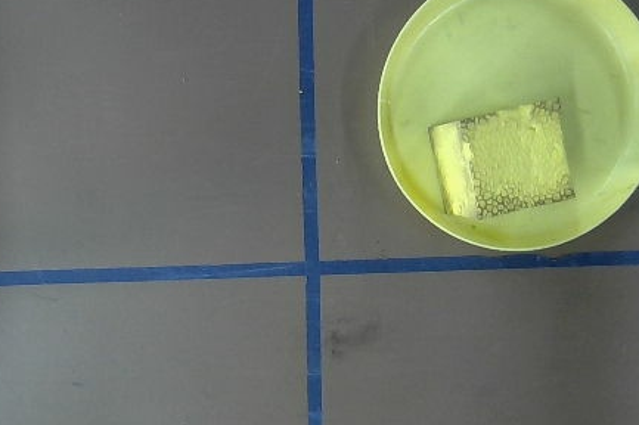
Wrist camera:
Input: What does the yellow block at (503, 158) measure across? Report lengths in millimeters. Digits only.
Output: 78
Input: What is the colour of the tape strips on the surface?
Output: The tape strips are blue.
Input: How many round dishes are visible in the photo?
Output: One
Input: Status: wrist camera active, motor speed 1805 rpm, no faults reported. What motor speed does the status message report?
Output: The reported motor speed is 1805 rpm.
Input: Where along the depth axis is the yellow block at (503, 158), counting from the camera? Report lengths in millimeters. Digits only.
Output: 397
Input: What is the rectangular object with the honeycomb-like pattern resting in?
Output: A round, shallow dish
